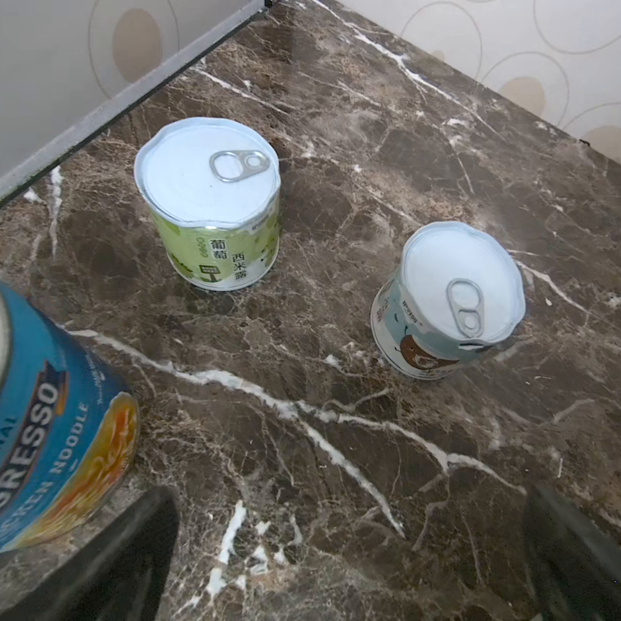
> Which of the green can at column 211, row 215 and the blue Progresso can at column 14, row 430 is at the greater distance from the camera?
The green can.
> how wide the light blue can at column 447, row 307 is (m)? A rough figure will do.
0.07 m.
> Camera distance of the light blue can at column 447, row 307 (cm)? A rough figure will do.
19 cm.
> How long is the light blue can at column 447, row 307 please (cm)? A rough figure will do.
10 cm.
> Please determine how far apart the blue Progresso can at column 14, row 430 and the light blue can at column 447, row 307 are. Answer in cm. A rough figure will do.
18 cm.
